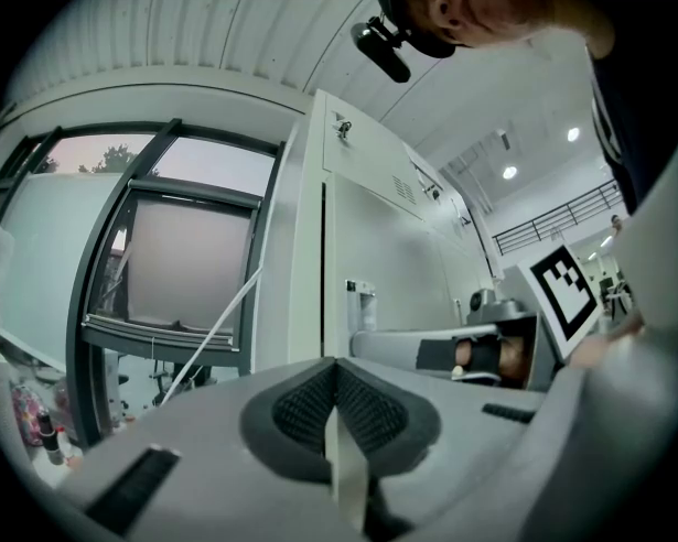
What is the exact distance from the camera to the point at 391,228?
245 mm

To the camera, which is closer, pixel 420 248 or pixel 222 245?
pixel 420 248

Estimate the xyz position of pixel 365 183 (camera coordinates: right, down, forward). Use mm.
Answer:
(46, -154, 272)

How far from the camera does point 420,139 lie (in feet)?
4.540

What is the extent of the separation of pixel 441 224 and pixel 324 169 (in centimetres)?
35.8

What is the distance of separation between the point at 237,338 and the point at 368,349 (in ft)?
2.419

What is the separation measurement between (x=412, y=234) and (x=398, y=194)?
10.5 centimetres

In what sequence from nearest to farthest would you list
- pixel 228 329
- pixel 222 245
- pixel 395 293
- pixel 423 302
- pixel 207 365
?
pixel 395 293
pixel 423 302
pixel 207 365
pixel 228 329
pixel 222 245

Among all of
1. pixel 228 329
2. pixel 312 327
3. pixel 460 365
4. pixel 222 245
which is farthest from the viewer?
pixel 222 245

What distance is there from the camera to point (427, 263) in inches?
11.12

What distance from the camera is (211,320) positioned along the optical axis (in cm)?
66.9

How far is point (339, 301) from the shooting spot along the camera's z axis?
14.0 cm

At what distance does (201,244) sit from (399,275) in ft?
3.203

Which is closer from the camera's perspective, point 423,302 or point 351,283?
point 351,283

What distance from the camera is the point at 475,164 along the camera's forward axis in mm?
3552

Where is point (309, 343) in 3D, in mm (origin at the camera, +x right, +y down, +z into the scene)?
(-26, 64, 139)

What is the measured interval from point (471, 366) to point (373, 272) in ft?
0.428

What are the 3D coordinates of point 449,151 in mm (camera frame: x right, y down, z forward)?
(1053, -1153, 1230)

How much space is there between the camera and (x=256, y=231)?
84.4 cm

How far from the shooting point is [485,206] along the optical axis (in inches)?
193.03

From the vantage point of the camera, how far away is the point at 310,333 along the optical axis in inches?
5.61

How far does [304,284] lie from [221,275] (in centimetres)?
81.4

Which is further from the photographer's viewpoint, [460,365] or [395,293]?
[395,293]
